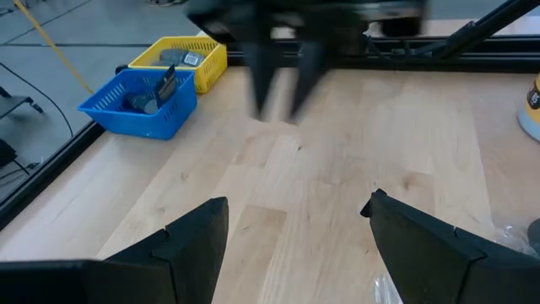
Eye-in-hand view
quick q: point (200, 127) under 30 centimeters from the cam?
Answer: No
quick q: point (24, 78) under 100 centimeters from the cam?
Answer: No
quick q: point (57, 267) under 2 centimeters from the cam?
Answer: No
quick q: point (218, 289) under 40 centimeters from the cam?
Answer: Yes
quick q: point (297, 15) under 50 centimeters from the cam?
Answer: Yes
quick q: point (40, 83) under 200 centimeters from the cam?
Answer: No
